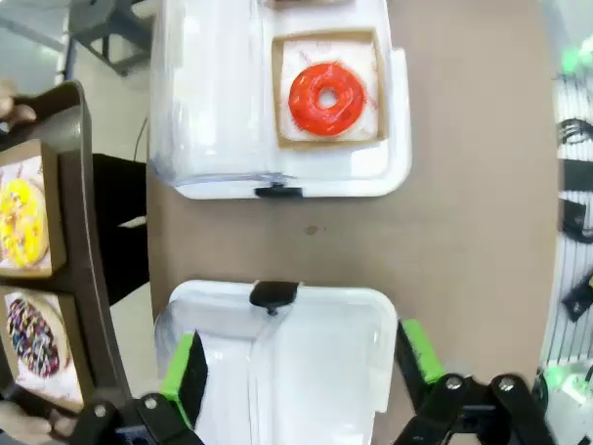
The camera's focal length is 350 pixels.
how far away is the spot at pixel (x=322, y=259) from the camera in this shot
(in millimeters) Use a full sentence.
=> From the lens, the spot at pixel (x=322, y=259) is about 454 millimeters away.
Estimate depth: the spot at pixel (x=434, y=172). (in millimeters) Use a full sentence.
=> Seen from the camera, the spot at pixel (x=434, y=172) lies at a depth of 425 millimeters.
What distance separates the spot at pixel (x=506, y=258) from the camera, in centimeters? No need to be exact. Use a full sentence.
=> The spot at pixel (x=506, y=258) has a depth from the camera of 42 centimeters.
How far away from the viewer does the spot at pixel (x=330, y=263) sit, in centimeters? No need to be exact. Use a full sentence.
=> The spot at pixel (x=330, y=263) lies at roughly 45 centimeters from the camera.
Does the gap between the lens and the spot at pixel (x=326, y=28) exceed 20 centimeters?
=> Yes.
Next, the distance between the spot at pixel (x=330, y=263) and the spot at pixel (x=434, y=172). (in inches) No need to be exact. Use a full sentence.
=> The straight-line distance between the spot at pixel (x=330, y=263) and the spot at pixel (x=434, y=172) is 7 inches.
